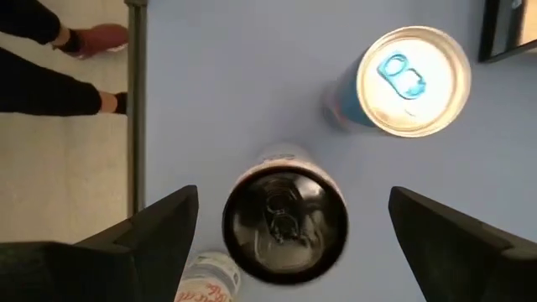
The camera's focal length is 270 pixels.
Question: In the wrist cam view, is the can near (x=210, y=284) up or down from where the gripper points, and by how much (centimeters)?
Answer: 12.4 down

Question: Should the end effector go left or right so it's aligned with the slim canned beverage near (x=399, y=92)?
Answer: right

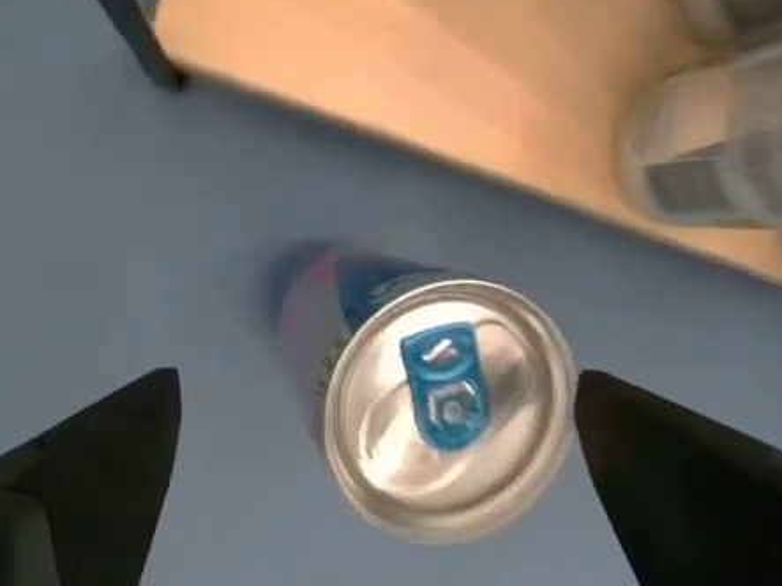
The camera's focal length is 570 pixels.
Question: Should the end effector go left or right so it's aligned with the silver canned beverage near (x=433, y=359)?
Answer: right

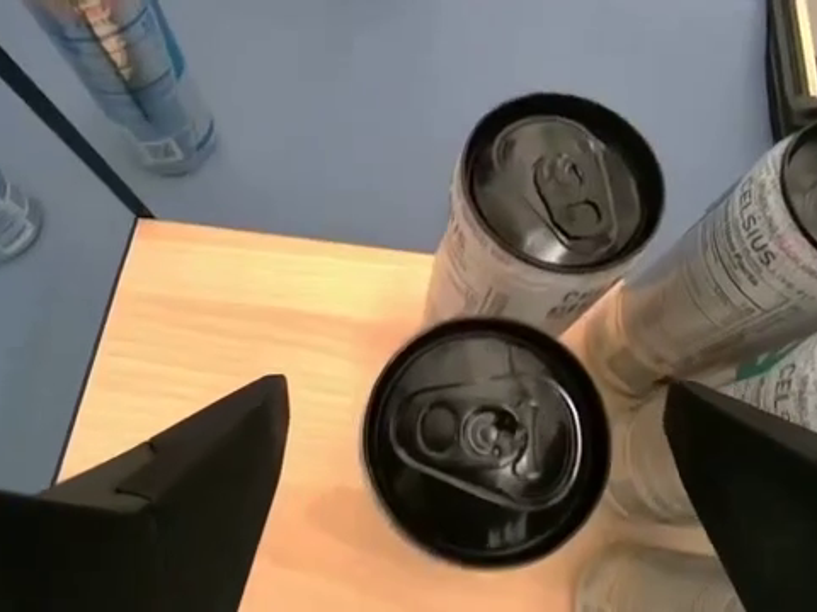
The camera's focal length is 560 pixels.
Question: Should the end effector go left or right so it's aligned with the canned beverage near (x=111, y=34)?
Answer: left

